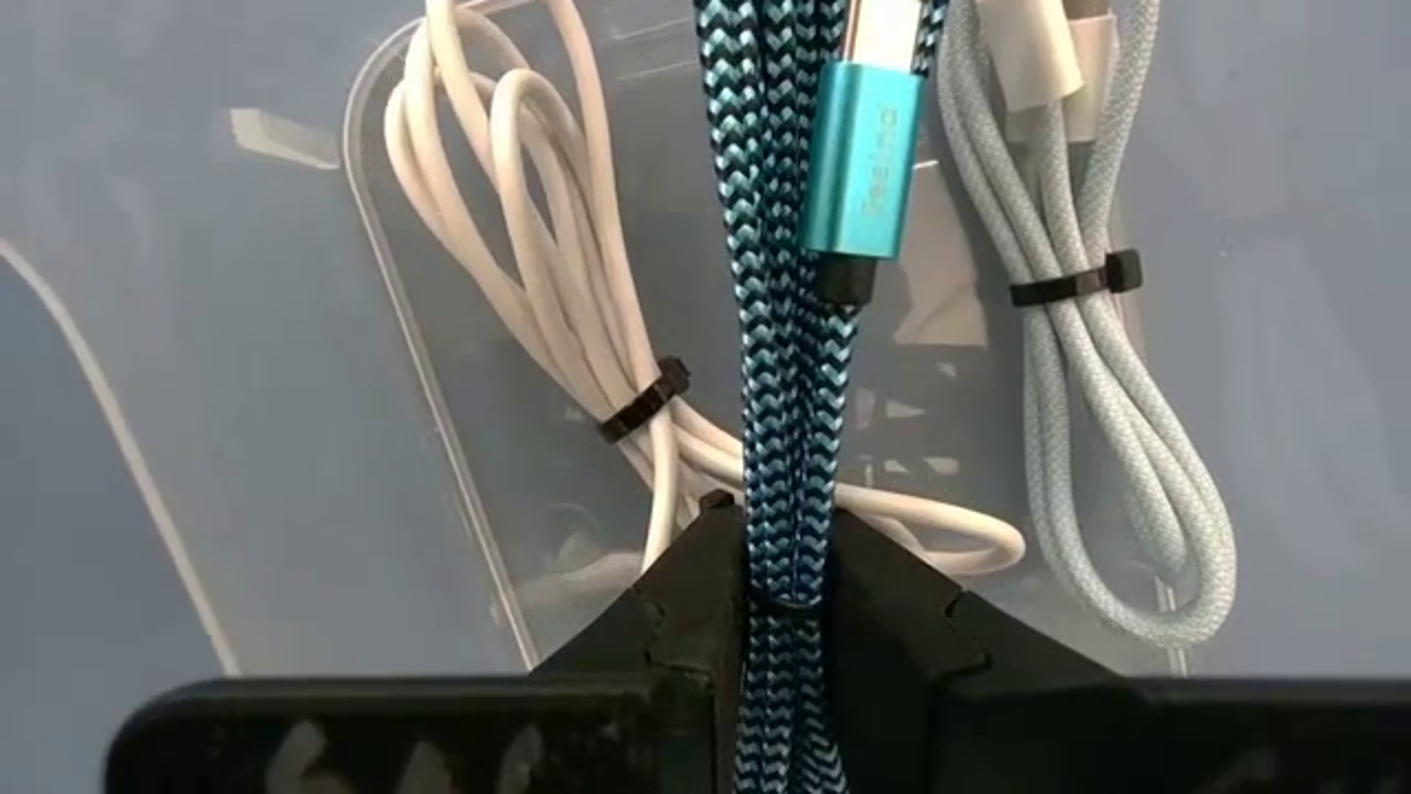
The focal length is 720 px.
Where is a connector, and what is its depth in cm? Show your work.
Pixel: (869, 87)
Endpoints: (811, 143), (914, 157)
Size in the image = √((914 − 811)² + (157 − 143)²) = 104 px
Actual size ≈ 1.1 cm
Depth = focal length × actual size ÷ size in the image = 720 × 1.1 ÷ 104 = 7.6 cm
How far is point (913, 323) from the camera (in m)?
0.139
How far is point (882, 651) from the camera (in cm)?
7.1
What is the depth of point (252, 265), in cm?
13.6
